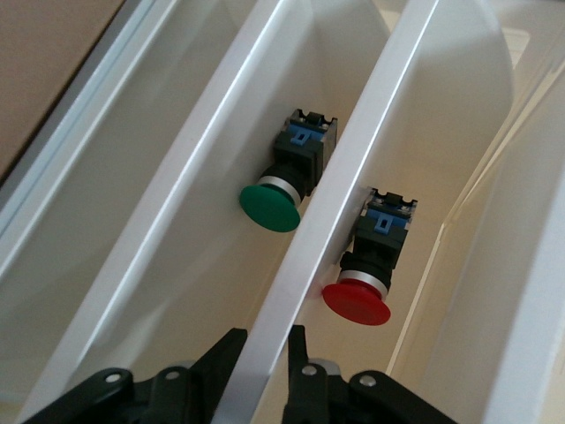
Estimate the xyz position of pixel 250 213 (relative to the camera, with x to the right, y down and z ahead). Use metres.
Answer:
(-0.021, -0.001, 0.204)

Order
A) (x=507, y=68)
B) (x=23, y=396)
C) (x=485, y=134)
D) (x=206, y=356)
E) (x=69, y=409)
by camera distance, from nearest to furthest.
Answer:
(x=69, y=409) → (x=206, y=356) → (x=23, y=396) → (x=507, y=68) → (x=485, y=134)

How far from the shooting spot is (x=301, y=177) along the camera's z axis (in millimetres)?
199

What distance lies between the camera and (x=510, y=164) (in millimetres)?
207

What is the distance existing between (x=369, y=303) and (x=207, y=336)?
0.373 ft

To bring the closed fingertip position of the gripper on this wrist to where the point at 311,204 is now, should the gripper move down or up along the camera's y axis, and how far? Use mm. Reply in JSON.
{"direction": "up", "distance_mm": 67}

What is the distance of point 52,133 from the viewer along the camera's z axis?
0.169 metres

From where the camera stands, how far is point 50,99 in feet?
0.567

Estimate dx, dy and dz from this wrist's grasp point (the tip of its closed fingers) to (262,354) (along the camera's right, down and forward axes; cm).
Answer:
(0.3, -1.5, -4.7)

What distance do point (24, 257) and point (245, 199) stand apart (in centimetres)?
11.5

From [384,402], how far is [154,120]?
0.191m

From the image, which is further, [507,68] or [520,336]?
[507,68]

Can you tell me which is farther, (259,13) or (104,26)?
(104,26)

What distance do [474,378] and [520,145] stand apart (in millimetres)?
142

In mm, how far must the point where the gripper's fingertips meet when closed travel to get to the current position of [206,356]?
38

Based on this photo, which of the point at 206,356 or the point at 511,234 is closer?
the point at 206,356

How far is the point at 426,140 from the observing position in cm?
25.0

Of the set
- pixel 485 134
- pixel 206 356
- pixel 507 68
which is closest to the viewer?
pixel 206 356

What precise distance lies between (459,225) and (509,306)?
20.0 cm

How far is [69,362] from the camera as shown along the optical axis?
0.409ft

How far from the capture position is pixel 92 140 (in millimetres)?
180

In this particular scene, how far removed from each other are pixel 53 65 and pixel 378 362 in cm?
36.6

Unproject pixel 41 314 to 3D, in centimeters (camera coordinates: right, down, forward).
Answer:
(-13.2, 5.3, 18.3)

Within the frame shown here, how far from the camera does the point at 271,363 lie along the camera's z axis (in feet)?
0.380

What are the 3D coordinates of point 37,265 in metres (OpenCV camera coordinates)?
(-0.129, 0.026, 0.176)

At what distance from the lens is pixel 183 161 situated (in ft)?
0.471

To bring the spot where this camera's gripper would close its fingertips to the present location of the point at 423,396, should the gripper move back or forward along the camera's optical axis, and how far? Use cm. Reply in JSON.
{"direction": "forward", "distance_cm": 3.4}
